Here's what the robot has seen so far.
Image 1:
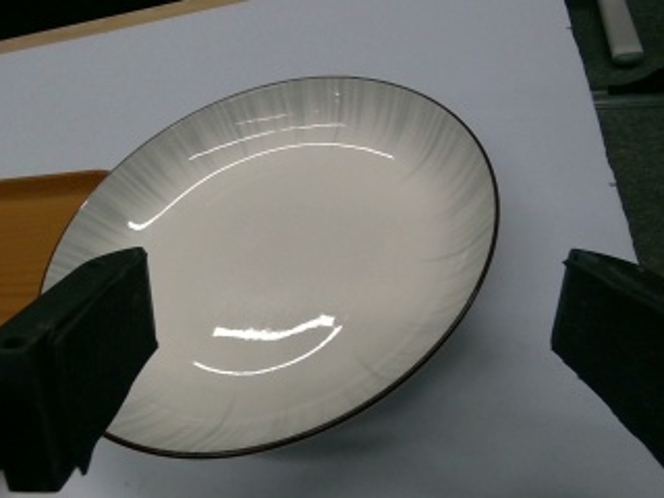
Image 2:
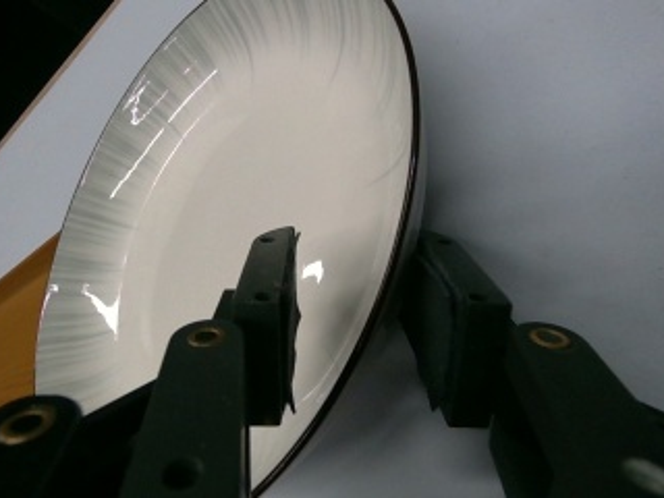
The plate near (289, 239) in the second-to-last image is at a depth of 199 millimetres.
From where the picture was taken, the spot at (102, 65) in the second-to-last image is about 388 millimetres away.
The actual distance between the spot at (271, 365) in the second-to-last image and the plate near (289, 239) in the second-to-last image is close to 59 millimetres.
